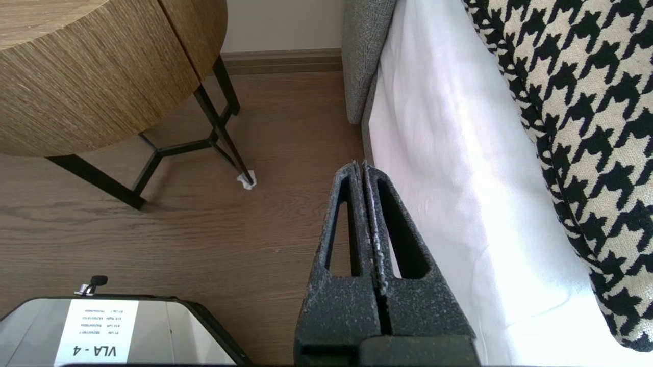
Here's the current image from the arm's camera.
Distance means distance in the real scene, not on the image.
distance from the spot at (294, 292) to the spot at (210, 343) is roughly 28.2 cm
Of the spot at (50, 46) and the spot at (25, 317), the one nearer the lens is the spot at (50, 46).
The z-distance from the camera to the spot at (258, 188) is 88.8 cm.
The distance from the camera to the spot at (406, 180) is 45.3 cm.
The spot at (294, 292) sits 80.2 cm from the camera.
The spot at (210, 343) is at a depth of 54.2 cm.
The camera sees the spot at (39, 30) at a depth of 29.3 cm.
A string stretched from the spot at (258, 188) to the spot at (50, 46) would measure 60.5 cm.
